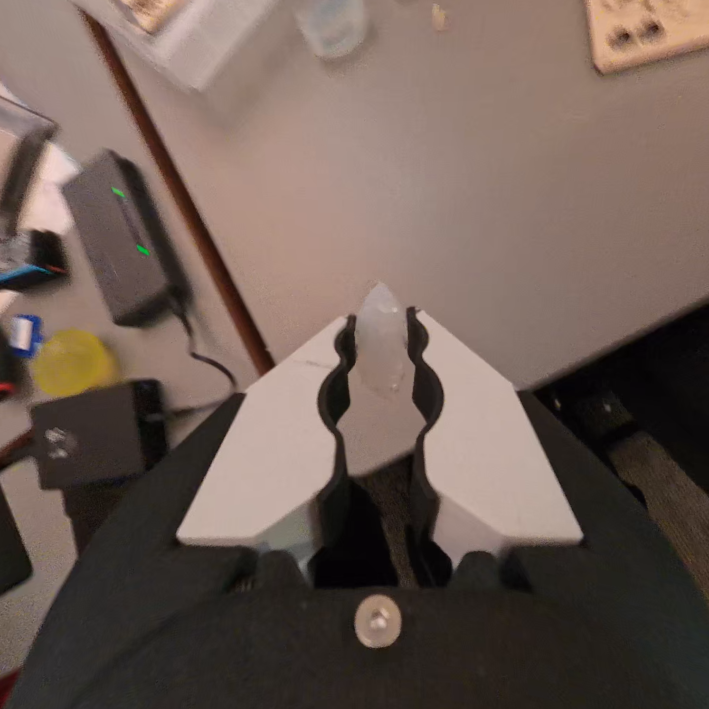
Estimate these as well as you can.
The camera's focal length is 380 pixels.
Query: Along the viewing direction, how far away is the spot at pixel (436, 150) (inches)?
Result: 10.2in.
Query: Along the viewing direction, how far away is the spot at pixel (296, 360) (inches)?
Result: 4.2in.
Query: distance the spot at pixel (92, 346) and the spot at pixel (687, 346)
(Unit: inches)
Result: 18.6in.
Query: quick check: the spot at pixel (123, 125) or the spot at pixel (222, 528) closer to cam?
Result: The spot at pixel (222, 528).
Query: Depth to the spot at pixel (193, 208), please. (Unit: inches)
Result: 12.6in.
